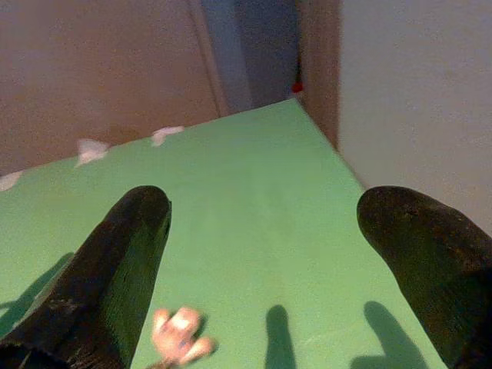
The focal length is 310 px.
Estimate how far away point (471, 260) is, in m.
0.062
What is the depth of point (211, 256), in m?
0.276
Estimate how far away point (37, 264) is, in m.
0.304
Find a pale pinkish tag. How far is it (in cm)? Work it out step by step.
Pixel: (181, 335)
Edges: (151, 338), (211, 338)
Size in the image = 211 - 151 = 60 px
Physical size ~ 4.4 cm
Distance from the camera = focal length * physical size / size in the image = 310 * 4.4 / 60 = 22.7 cm
